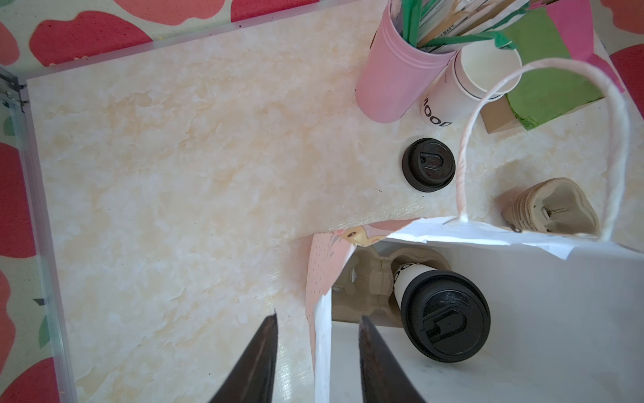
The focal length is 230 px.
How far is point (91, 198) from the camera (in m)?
0.357
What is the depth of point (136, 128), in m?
0.380
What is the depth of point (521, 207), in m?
0.352
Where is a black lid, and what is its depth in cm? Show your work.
Pixel: (443, 305)
Endpoints: (401, 316), (489, 316)
Size in pixels = 489 − 401 = 88 px
True size ≈ 8.7 cm
Depth = focal length × true size / size in pixels = 230 × 8.7 / 88 = 22.7 cm
